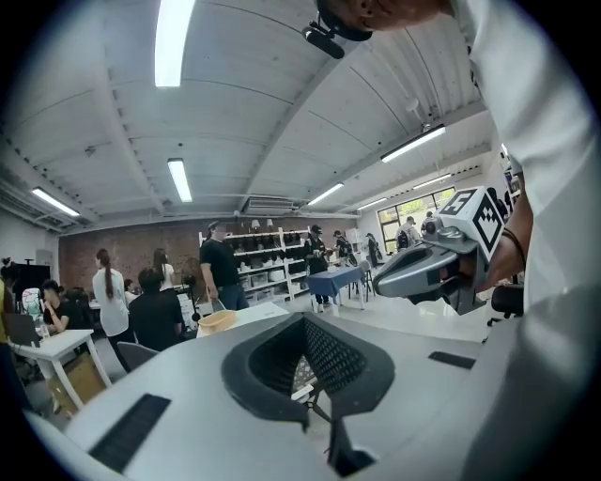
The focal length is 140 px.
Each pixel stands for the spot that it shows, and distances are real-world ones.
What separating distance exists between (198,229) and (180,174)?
2104mm

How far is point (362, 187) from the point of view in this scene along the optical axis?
3.995 metres

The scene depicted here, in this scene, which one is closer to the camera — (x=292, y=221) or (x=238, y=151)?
(x=238, y=151)

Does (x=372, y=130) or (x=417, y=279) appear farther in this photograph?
(x=372, y=130)

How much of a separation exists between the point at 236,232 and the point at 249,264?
35.92 inches

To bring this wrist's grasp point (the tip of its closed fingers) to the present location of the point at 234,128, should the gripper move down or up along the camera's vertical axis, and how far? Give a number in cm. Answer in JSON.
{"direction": "up", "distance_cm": 156.1}

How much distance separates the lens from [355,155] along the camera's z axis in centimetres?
251.1

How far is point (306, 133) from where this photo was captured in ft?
6.067

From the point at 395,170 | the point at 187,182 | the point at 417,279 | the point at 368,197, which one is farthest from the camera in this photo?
the point at 368,197

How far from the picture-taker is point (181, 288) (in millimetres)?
2570

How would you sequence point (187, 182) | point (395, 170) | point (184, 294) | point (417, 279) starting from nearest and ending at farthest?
point (417, 279)
point (187, 182)
point (184, 294)
point (395, 170)

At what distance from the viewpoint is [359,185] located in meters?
3.840

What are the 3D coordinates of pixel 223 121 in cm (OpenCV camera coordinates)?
(-94.2, -150.3, 131.6)

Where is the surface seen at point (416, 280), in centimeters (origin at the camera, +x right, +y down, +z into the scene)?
(13.1, 4.3, 12.8)

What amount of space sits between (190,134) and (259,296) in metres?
3.445

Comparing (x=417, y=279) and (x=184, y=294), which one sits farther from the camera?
(x=184, y=294)

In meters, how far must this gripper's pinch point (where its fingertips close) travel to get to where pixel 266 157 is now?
2.424

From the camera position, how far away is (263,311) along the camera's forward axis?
74.1cm

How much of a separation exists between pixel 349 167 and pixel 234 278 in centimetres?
322.7

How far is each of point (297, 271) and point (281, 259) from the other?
63.1 cm

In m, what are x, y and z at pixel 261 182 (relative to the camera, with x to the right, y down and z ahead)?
(-0.846, -1.354, 3.017)

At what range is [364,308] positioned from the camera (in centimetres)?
239.0

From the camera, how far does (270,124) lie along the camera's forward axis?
156.6cm

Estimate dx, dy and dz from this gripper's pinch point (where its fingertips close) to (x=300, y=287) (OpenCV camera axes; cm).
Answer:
(5.4, 126.2, 393.4)

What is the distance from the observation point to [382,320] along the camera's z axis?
186.7 cm

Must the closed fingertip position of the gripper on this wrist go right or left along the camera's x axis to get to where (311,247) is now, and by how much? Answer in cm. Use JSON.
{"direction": "right", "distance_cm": 23.5}

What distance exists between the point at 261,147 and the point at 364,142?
72.22 inches
